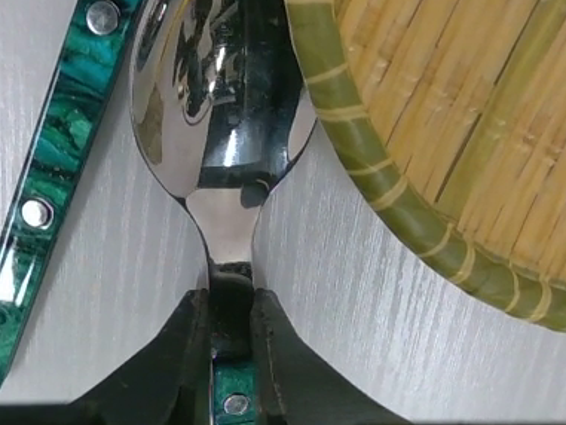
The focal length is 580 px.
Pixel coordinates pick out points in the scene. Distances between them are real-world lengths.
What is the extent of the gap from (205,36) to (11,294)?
79mm

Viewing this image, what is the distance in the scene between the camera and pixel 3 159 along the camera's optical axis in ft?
0.429

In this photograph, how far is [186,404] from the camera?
0.080 m

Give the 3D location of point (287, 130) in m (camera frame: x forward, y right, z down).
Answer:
(0.121, 0.001, -0.017)

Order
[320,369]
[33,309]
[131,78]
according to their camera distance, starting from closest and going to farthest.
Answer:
[320,369], [131,78], [33,309]

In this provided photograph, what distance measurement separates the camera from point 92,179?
0.134 m

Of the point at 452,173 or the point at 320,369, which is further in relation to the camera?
the point at 452,173

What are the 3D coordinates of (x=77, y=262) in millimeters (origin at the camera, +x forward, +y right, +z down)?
(140, -51, 12)

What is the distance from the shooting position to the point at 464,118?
126 millimetres

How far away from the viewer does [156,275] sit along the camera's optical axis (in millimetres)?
143

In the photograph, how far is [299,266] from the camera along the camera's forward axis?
0.476 ft

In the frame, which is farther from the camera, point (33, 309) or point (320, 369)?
point (33, 309)

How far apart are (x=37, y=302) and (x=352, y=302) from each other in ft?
0.265

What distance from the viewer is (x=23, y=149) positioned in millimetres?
130

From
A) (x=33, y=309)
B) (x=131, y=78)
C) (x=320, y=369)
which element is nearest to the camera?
(x=320, y=369)

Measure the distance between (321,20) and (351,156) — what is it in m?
0.027

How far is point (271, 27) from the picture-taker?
0.378ft

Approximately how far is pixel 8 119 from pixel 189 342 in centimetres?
6.9

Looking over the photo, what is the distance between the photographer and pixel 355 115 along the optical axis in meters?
0.117

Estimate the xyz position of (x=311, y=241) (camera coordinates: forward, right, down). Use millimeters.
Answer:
(143, 7, 7)

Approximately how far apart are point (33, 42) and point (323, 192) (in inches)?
2.89

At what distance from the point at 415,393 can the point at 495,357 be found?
2.3 cm
